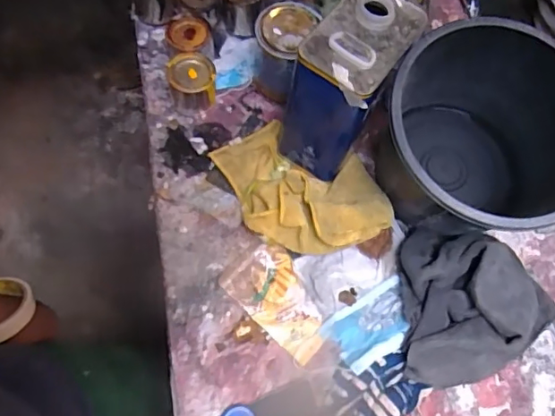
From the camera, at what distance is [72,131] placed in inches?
65.20

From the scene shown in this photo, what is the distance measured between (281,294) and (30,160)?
1.156 meters

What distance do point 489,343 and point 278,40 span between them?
496 mm

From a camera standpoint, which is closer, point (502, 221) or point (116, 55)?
point (502, 221)

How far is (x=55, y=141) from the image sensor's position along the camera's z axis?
1.643 m

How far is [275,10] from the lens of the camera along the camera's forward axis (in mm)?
781

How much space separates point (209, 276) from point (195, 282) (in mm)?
21

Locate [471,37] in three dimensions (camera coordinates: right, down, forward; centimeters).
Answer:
(25.1, -22.1, 67.0)

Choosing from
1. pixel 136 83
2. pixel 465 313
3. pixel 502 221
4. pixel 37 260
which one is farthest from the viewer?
pixel 136 83

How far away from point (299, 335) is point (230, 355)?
9.4cm

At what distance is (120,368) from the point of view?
28.33 inches

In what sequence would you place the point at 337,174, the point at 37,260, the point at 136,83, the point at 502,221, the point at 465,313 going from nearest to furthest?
the point at 502,221, the point at 465,313, the point at 337,174, the point at 37,260, the point at 136,83

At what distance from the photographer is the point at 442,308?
28.61 inches

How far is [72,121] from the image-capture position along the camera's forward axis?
65.78 inches

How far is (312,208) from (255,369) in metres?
0.222

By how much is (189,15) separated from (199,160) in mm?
238

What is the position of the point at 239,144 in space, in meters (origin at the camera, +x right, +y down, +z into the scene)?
(-0.059, -0.101, 0.844)

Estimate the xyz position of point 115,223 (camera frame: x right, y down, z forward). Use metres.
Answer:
(-0.439, 0.038, 1.506)

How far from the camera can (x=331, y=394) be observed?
0.722m

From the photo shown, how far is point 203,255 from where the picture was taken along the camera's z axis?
2.562ft

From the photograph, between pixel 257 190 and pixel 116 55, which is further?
pixel 116 55

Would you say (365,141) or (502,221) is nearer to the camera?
(502,221)

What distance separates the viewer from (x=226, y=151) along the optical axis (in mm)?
838
